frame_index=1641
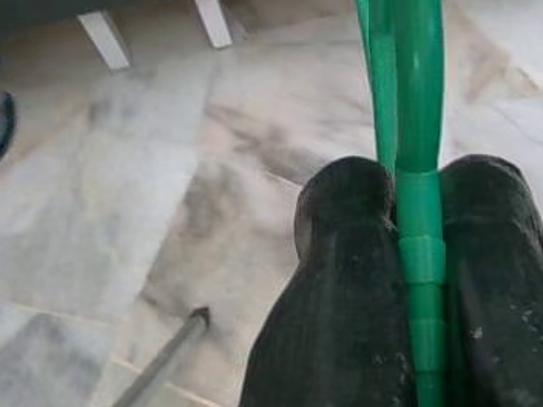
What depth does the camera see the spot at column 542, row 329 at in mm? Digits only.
58
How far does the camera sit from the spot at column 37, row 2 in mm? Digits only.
941
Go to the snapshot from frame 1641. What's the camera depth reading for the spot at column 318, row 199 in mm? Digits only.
90
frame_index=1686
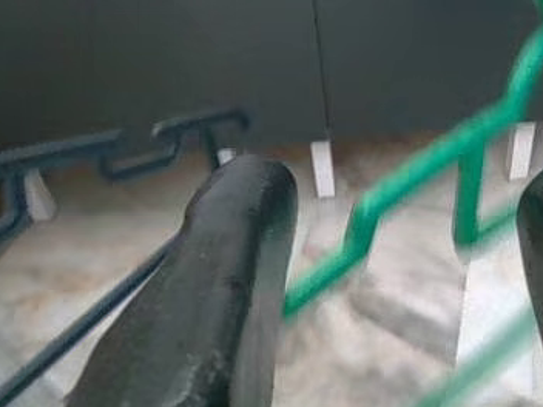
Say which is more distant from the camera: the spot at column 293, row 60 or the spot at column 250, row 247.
spot at column 293, row 60
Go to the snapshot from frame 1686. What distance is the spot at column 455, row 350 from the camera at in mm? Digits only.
967
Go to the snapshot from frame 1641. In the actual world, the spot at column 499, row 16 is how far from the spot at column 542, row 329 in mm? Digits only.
1155
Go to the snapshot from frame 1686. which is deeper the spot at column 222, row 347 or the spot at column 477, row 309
spot at column 477, row 309
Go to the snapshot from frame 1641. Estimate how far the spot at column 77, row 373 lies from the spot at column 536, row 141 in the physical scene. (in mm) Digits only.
760
